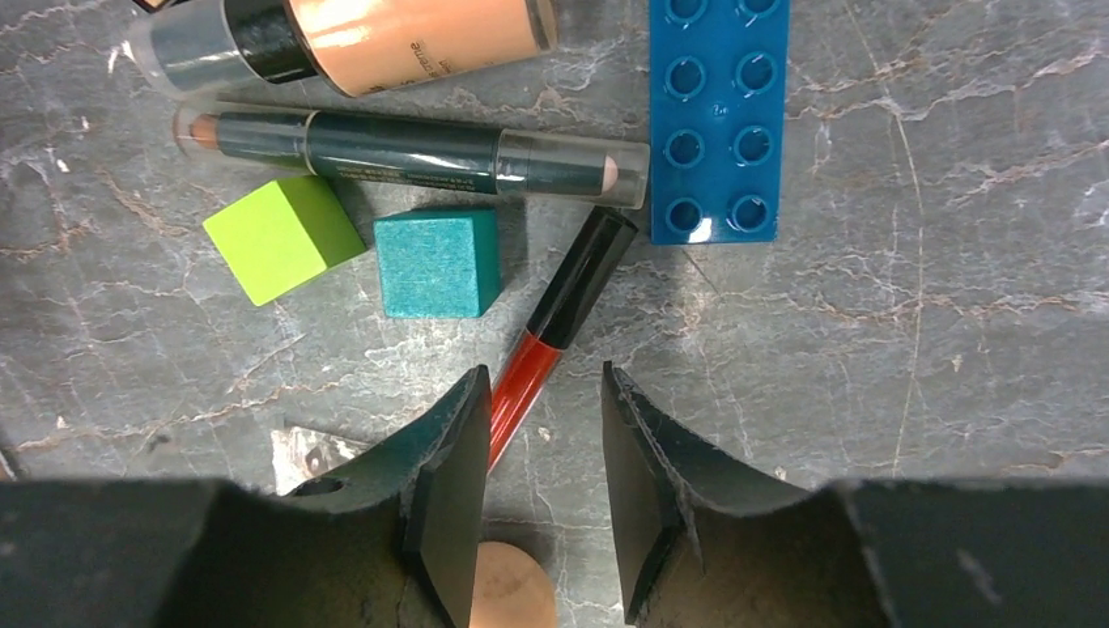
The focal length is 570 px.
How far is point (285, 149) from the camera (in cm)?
14.3
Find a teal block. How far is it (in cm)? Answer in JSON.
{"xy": [437, 247], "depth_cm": 13.6}
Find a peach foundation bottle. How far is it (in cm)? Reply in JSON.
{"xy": [213, 45], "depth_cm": 12.5}
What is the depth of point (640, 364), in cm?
16.6
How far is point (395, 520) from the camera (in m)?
0.06
